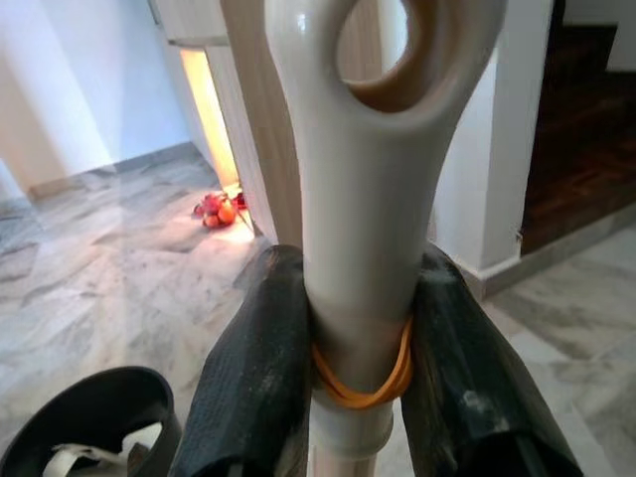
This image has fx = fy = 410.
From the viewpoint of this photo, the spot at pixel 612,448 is 801 millimeters away.
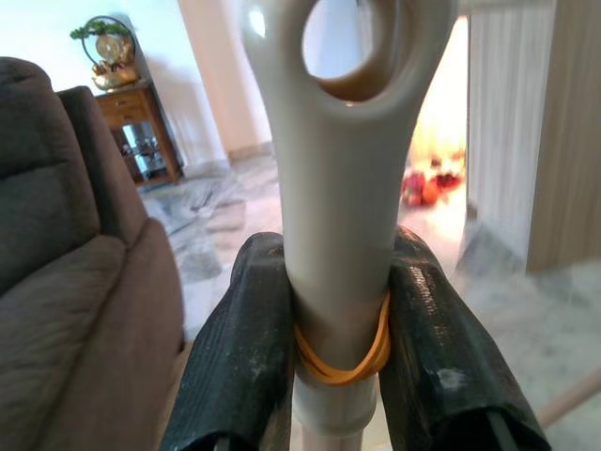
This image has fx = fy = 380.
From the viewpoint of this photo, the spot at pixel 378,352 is 70 millimeters away.
